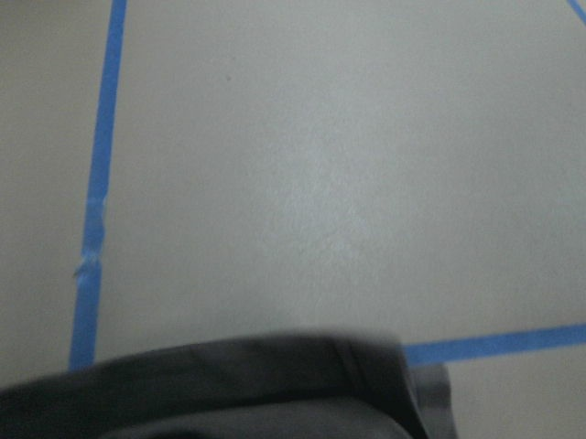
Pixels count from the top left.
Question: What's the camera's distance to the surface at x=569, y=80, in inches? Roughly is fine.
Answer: The estimated depth of the surface at x=569, y=80 from the camera is 13 in.

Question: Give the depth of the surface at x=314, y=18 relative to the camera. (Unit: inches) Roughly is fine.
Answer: The camera sees the surface at x=314, y=18 at a depth of 13 in.

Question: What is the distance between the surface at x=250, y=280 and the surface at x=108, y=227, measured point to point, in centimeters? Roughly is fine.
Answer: The actual distance between the surface at x=250, y=280 and the surface at x=108, y=227 is close to 8 cm.

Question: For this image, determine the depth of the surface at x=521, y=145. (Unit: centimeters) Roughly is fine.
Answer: The range from the camera to the surface at x=521, y=145 is 29 cm.

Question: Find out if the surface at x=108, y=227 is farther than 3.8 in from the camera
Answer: Yep

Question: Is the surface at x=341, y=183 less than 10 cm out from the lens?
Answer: Nope

